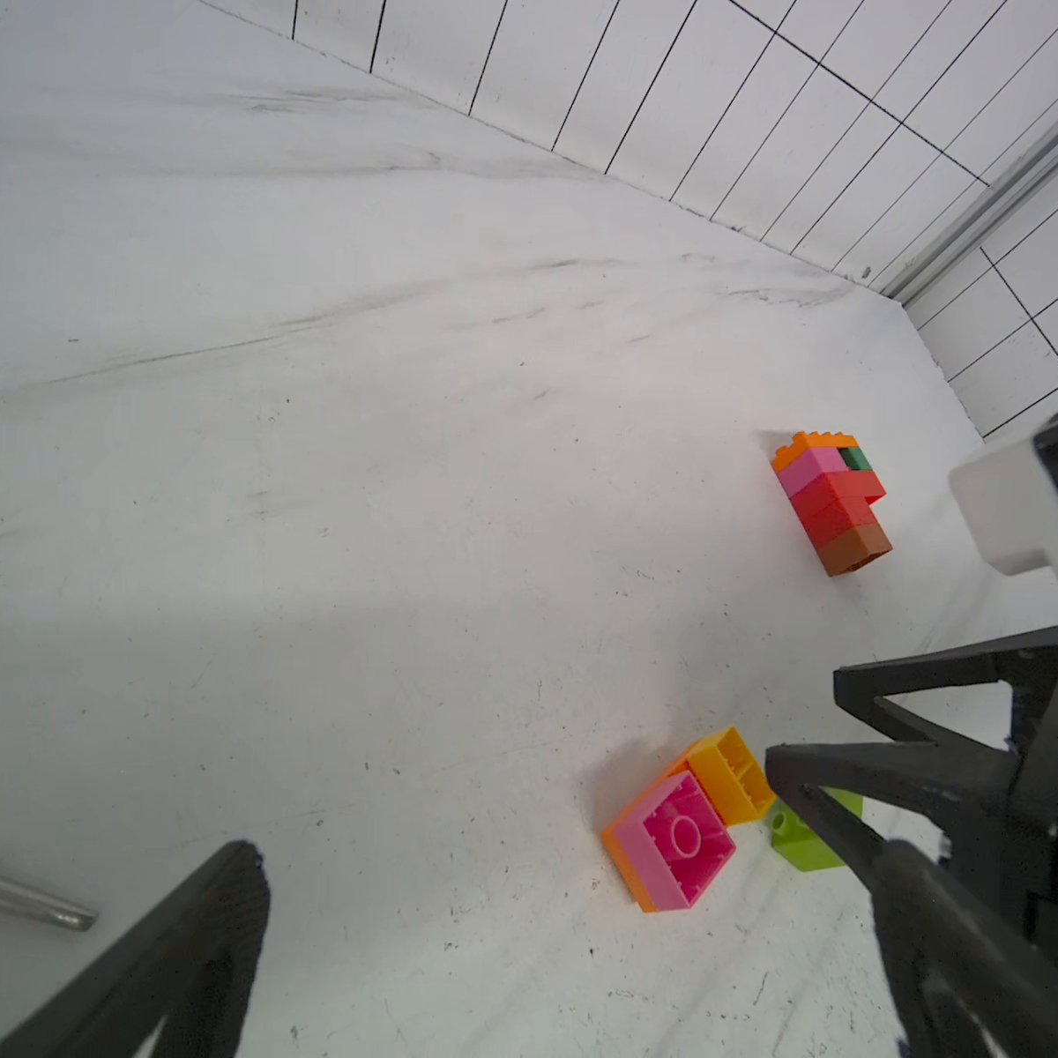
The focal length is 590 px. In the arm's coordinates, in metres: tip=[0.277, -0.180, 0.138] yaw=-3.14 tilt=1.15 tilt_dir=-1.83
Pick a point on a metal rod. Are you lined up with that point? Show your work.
Metal rod: pixel (55, 909)
Where the gripper would land if it went straight down: (367, 919)
Gap right in the image ≈ -0.078 m
Gap up in the image ≈ -0.001 m
Image right, in the arm's axes = (cos(yaw), sin(yaw)) = (cos(-3.14), sin(-3.14)) = (-1.000, -0.002)
Image up, in the arm's axes = (-sin(yaw), cos(yaw)) = (0.002, -1.000)
Move = gap right * image right + gap up * image up = -0.078 * (-1.000, -0.002) + (-0.001) * (0.002, -1.000) = (0.078, 0.001) m
Goal = tip + move = (0.277, -0.180) + (0.078, 0.001) = (0.355, -0.179) m
Length of the move = sqrt(0.078^2 + 0.001^2) = 0.078 m
Lined up (within 0.02 m)? 0.078 >= 0.02, so no
